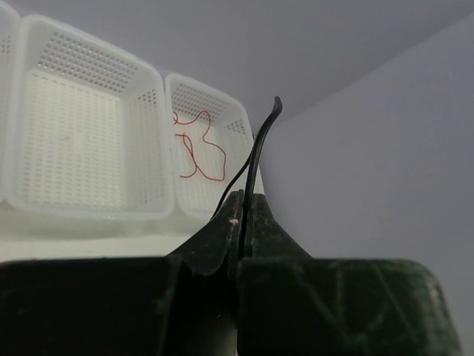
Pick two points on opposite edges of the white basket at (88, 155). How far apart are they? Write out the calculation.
Physical span ≈ 26.6 cm
Opposite edges: (10, 113), (167, 124)
Span in pixels = √((167 - 10)² + (124 - 113)²) = 157 px
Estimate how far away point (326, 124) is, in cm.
94.1
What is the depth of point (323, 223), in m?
0.893
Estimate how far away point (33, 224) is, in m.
0.500
